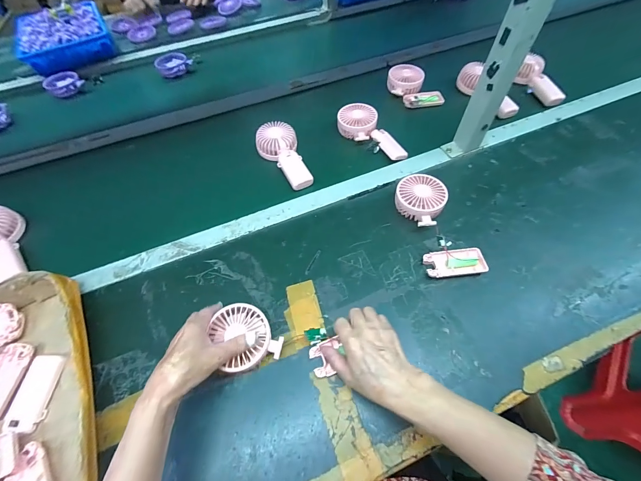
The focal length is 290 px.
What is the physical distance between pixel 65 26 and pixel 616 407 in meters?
2.112

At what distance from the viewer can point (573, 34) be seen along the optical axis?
1139mm

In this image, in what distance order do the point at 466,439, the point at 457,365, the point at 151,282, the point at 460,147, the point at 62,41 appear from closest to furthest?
the point at 466,439 < the point at 457,365 < the point at 151,282 < the point at 460,147 < the point at 62,41

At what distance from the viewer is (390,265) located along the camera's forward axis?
486 mm

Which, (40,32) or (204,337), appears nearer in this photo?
(204,337)

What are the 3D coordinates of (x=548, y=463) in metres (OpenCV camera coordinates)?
(0.213, 0.208, 0.269)

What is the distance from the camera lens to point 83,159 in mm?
697

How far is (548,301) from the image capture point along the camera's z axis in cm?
44.5

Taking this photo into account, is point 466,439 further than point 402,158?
No

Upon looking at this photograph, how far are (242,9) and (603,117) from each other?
3.988 feet

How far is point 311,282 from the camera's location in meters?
0.475

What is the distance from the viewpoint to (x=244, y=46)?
1.037 metres

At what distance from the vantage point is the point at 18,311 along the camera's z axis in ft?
1.461

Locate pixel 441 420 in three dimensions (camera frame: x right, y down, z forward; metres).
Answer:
(0.124, 0.183, 0.294)

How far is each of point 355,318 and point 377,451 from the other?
0.155 metres

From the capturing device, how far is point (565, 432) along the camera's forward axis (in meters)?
1.026

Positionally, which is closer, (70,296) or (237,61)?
(70,296)

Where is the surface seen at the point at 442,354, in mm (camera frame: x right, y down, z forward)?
(171, 160, 404)

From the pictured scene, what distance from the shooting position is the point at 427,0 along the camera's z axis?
1180 mm

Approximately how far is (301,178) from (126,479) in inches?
19.37

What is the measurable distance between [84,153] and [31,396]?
0.566 m

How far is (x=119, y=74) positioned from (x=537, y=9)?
112.0cm

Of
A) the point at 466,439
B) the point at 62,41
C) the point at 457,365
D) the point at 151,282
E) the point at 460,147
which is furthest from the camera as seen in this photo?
the point at 62,41
